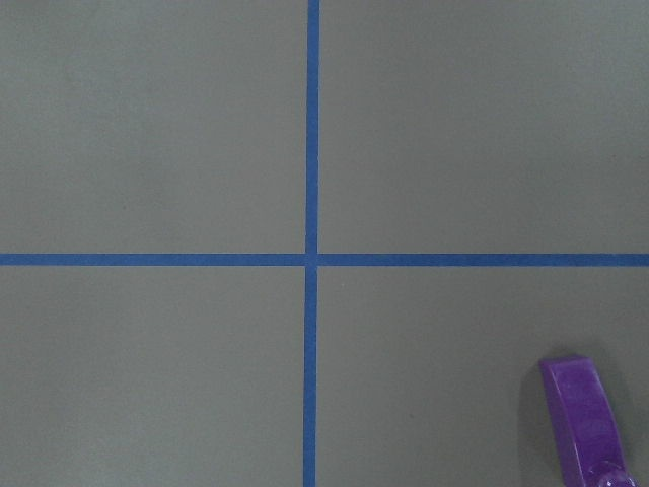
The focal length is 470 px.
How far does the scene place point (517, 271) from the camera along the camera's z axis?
368 mm

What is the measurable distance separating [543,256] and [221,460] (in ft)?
0.982

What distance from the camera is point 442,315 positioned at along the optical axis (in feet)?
1.213

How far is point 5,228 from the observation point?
40.2 cm

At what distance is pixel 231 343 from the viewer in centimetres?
38.0

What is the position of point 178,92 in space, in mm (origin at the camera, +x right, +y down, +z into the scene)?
(-124, -130, 399)

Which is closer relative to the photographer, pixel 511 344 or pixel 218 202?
pixel 511 344

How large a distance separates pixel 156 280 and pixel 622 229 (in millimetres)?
372

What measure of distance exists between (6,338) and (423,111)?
0.394 meters

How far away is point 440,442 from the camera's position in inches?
14.27

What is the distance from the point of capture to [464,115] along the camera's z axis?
1.247ft

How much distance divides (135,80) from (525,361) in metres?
0.394

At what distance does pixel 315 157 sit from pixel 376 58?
0.317 feet

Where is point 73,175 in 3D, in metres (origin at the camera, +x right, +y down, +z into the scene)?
(-0.214, -0.061, 0.401)

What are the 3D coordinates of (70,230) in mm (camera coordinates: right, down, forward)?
(-215, -13, 397)

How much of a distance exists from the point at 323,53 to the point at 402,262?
0.607ft

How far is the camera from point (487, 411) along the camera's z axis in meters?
0.362

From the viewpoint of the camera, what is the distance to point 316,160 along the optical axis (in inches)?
15.21

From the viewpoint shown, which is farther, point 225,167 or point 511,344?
point 225,167

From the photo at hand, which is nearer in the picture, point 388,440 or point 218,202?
point 388,440

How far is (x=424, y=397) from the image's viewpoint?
1.201ft
